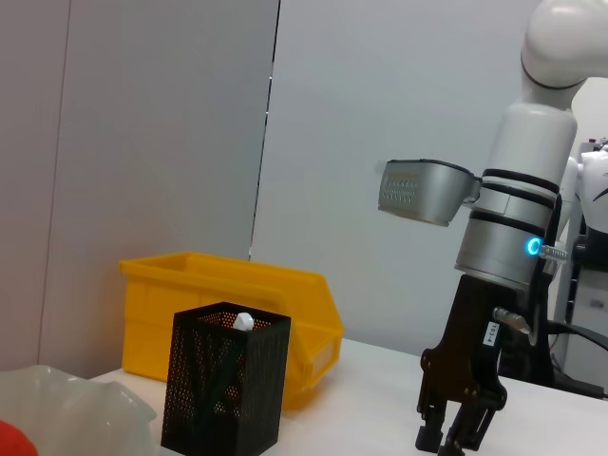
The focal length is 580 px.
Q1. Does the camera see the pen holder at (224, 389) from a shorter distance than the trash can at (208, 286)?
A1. Yes.

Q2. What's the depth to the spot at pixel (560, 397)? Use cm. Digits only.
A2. 70.9

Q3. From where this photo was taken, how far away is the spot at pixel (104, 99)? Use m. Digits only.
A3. 0.605

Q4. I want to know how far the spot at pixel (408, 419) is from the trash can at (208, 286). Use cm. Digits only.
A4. 24.2

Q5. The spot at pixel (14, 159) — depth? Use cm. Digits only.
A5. 51.9

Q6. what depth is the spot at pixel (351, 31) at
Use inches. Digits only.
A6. 34.3

